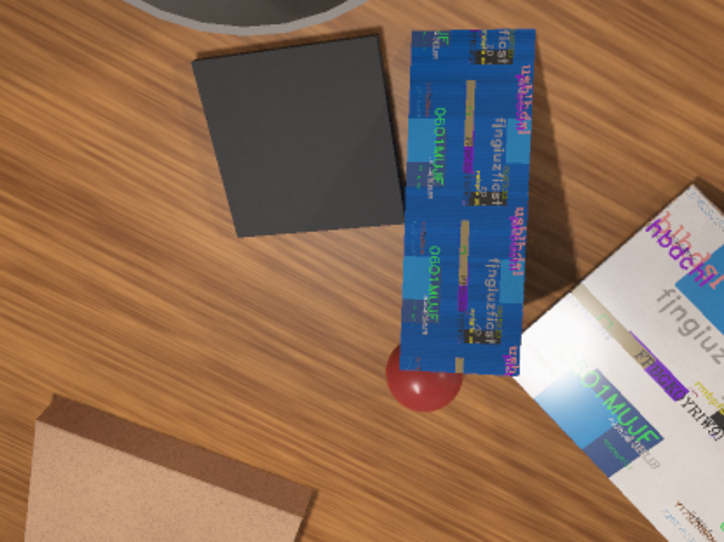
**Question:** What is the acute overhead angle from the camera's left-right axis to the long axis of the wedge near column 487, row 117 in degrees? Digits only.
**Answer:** 86

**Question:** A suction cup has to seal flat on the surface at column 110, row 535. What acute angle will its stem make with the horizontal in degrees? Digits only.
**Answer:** 90

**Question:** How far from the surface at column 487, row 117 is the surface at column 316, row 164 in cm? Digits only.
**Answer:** 8.4

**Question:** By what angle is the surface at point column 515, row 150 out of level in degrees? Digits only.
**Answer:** 26

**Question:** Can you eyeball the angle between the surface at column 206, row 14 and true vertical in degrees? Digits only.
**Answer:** 8

